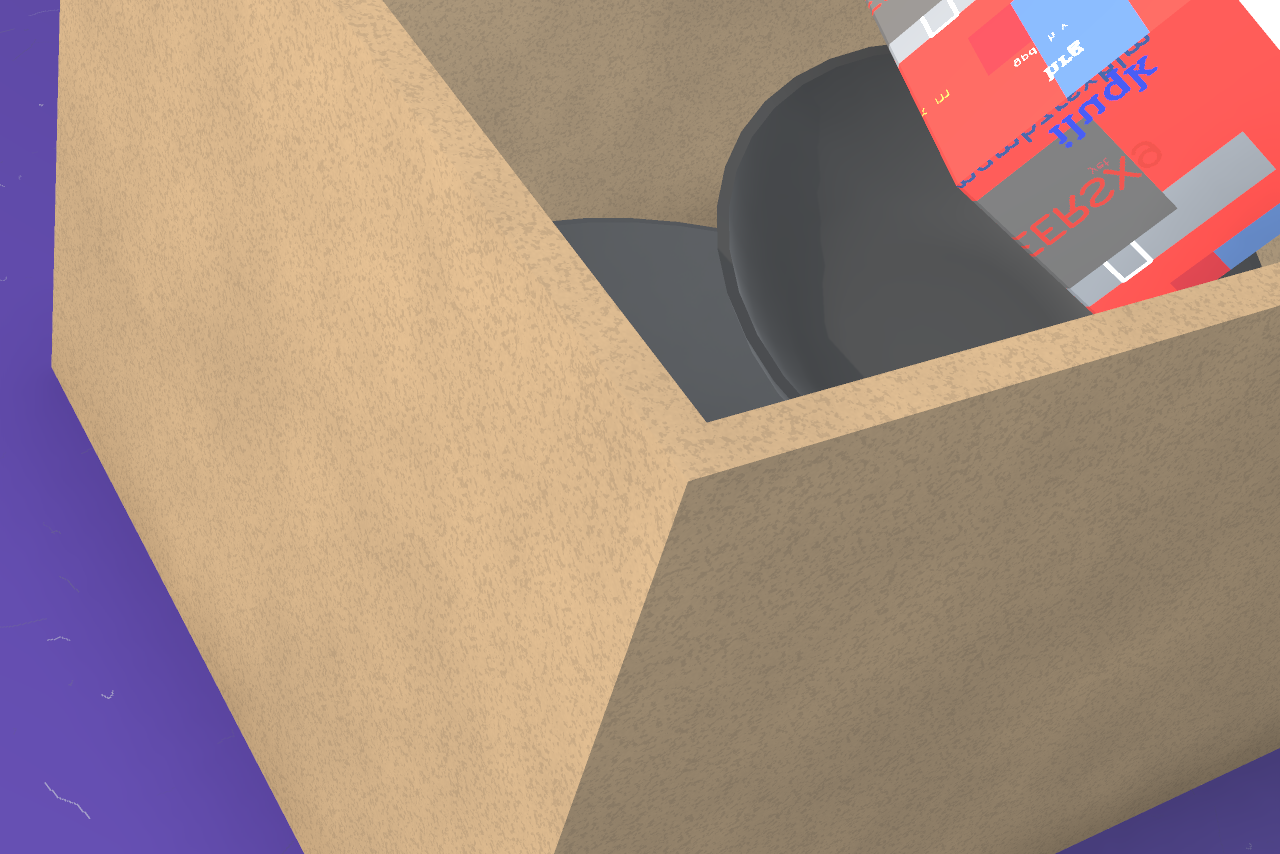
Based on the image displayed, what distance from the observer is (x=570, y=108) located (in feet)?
1.959

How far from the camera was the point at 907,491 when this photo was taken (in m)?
0.326

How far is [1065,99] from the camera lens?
1.254ft

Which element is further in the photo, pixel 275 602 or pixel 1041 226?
pixel 275 602

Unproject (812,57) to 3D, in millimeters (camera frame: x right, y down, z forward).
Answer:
(57, -122, 642)

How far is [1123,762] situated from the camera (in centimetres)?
50.4

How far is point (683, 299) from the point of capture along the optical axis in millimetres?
589

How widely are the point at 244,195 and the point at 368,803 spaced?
0.137 m

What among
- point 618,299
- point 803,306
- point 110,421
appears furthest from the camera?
point 618,299

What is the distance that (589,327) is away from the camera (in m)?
0.305

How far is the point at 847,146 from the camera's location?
1.687ft

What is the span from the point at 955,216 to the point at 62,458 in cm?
26.0

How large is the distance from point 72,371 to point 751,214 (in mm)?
206

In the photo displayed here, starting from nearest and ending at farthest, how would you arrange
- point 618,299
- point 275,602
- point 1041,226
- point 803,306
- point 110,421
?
point 1041,226 → point 275,602 → point 803,306 → point 110,421 → point 618,299

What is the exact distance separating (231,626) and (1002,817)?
0.199 metres

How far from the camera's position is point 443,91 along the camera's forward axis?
1.114 ft

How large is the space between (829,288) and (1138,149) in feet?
0.416

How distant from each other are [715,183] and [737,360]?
0.097m

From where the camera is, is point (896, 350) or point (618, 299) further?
point (618, 299)

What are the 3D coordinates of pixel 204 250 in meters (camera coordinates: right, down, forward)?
(-0.099, -0.040, 0.438)

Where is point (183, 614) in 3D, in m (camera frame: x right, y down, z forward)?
(-0.122, 0.050, 0.518)

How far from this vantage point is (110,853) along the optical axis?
46.7cm

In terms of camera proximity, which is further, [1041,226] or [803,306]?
[803,306]
